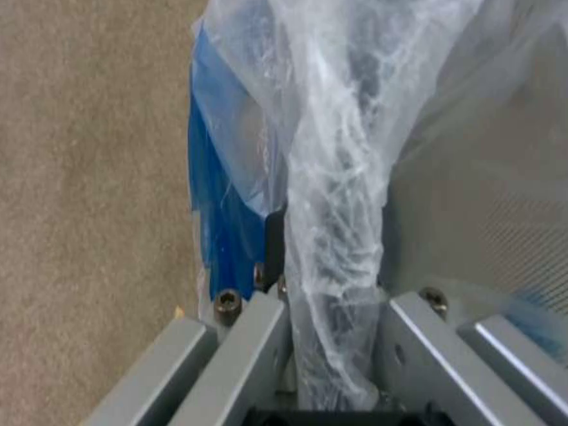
**Find the depth of the point at (27, 156). Give it in m. Round it. Return JSON.**
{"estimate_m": 0.33}

**Estimate the camera's range to the point at (145, 76). Give it in m. Round it. Return JSON.**
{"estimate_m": 0.35}

**What's the distance from my viewpoint to the point at (155, 179), in m? Round it. Return JSON.**
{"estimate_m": 0.36}

**how far is it the point at (145, 76) to the point at (82, 60)
Give it in m. Round it. Return JSON.**
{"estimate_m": 0.07}

**Need depth of the point at (82, 60) from the camera. Give it in m. Round it. Return JSON.**
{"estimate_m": 0.34}

**what is distance of the point at (108, 164) to the camera
Give it in m. Round it. Return JSON.**
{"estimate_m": 0.35}

